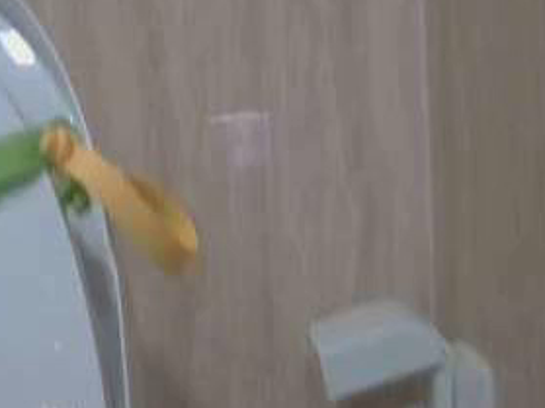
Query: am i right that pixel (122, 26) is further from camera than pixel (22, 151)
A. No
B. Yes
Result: B
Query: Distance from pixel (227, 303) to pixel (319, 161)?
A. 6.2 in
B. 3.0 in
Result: A
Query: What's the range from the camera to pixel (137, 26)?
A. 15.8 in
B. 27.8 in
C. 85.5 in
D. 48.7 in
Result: B
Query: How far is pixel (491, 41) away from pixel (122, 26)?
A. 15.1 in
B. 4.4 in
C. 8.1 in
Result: A
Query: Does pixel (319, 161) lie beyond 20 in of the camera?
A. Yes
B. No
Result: A
